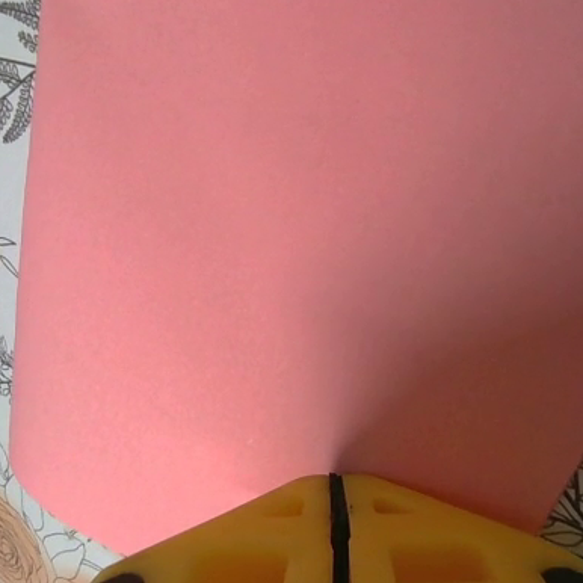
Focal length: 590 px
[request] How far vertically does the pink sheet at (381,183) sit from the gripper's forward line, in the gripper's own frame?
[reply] 5.1 cm up
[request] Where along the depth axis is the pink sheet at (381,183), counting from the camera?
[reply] 7.5 cm
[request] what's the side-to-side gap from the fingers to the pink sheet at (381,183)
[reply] 0.5 cm right
